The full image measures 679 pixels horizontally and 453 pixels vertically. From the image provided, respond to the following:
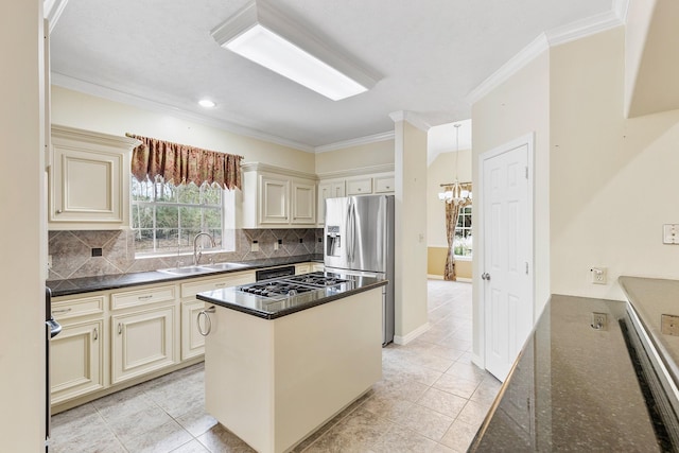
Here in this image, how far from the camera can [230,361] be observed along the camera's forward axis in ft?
6.78

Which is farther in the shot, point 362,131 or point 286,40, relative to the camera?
point 362,131

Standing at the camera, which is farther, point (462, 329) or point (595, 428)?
point (462, 329)

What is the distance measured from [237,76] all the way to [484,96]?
2334 mm

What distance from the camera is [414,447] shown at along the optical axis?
2037 mm

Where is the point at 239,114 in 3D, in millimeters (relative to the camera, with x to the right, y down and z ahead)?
(-1194, -1340, 3797)

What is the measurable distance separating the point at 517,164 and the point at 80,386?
386 cm

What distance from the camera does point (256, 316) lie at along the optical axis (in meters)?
1.88

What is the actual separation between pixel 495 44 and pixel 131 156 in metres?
3.26

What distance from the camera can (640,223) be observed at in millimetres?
2020

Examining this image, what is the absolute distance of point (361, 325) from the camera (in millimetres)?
2525

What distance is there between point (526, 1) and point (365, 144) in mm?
2998

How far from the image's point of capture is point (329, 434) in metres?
2.16

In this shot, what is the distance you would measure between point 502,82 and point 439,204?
570 centimetres

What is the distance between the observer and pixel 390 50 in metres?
2.43

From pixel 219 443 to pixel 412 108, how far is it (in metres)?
3.58

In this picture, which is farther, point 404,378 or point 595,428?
point 404,378

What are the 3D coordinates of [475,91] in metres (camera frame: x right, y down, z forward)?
(1.34, -1.33, 3.14)

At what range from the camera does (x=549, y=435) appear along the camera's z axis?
0.74m

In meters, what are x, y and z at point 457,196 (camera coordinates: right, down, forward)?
(2.76, -0.69, 7.45)

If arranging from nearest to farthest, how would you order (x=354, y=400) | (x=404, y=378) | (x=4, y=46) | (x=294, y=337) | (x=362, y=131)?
1. (x=4, y=46)
2. (x=294, y=337)
3. (x=354, y=400)
4. (x=404, y=378)
5. (x=362, y=131)

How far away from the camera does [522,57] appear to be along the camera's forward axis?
249cm

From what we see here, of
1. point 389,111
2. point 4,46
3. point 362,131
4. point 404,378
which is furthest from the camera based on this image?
point 362,131
